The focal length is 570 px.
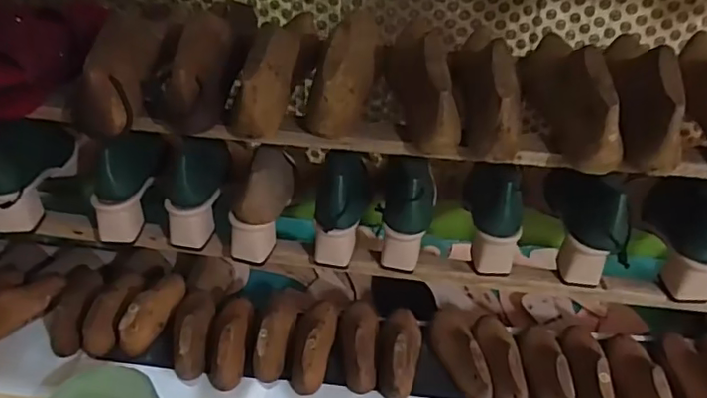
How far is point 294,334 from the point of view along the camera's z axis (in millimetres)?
741

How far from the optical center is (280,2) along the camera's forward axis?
2.875 feet

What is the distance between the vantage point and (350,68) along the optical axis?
1.958 ft

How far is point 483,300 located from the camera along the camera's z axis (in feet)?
3.31

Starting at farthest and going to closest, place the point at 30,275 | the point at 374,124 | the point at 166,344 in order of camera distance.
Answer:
1. the point at 30,275
2. the point at 166,344
3. the point at 374,124

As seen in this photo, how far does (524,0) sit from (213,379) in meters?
0.68

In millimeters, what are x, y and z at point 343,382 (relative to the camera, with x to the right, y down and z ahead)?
(-13, 231, 710)

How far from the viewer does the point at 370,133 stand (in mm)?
616

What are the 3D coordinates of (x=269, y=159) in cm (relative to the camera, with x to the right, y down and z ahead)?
(-10.6, -5.0, 71.5)

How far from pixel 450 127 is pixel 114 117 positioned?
1.107 ft

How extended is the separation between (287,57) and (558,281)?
42.9 cm

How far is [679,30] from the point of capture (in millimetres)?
836

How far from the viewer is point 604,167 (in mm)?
555

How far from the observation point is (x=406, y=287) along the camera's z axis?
0.99 metres

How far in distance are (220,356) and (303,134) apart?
0.29m

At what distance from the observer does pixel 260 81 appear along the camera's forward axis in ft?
1.87

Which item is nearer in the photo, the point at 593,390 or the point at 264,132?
the point at 264,132

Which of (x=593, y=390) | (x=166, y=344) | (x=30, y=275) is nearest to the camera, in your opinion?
(x=593, y=390)

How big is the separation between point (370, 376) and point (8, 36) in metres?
0.54

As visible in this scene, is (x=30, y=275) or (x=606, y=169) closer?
(x=606, y=169)

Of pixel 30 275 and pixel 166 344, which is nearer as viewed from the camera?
pixel 166 344

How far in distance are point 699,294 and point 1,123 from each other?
2.729 ft

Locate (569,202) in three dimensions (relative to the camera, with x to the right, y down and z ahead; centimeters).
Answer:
(26.6, 0.5, 70.5)
